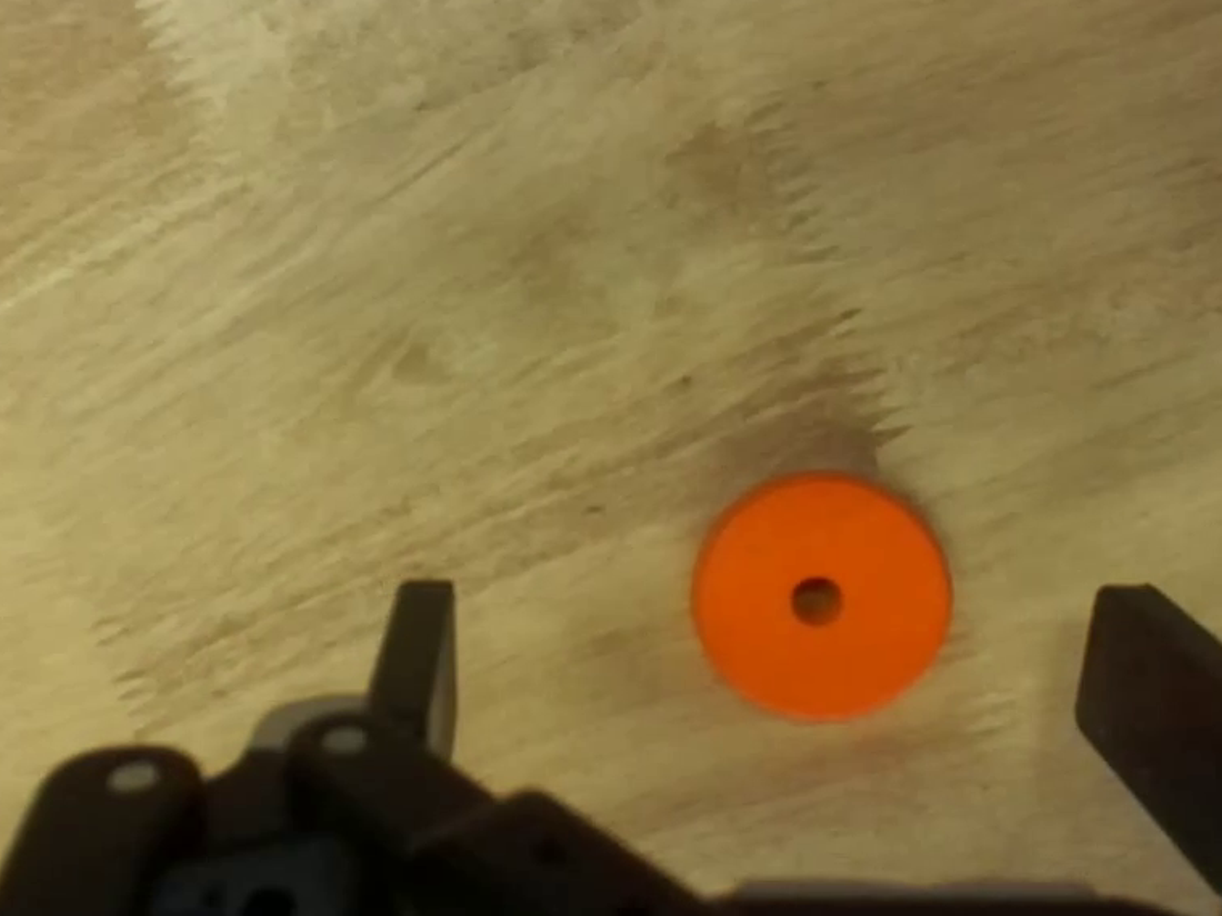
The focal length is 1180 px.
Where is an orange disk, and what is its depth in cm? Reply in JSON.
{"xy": [818, 573], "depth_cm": 17.4}
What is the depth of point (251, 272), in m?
0.189
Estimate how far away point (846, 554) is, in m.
0.173
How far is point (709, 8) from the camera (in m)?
0.174
